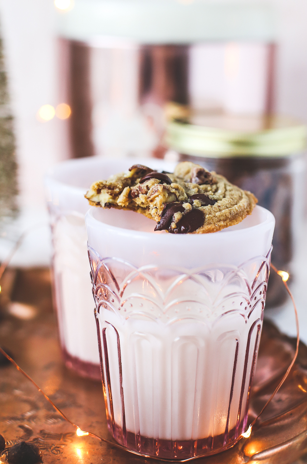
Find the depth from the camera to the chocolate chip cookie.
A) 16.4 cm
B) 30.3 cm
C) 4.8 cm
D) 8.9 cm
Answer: B
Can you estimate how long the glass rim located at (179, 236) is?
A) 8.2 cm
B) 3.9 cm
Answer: A
